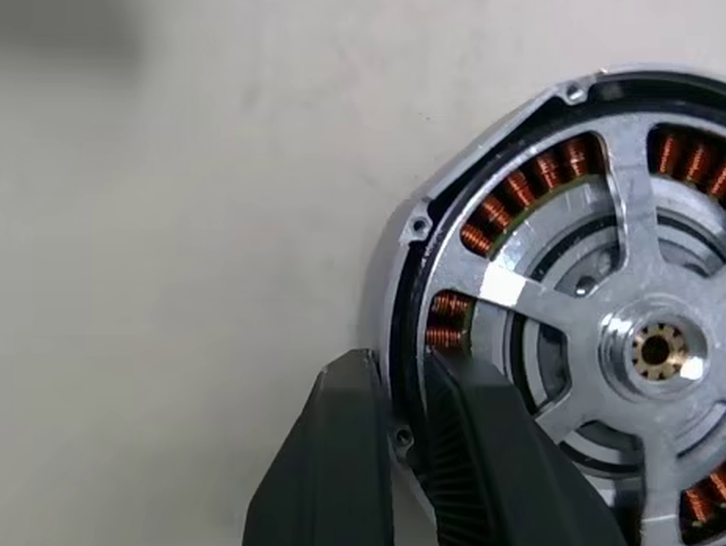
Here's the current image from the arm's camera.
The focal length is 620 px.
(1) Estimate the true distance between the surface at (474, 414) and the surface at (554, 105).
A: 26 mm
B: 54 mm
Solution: B
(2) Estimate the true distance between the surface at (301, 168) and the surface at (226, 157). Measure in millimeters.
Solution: 15 mm
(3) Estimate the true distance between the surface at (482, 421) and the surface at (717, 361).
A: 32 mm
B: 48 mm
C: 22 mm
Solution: B
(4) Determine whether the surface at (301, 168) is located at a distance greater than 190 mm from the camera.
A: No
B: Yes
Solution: A
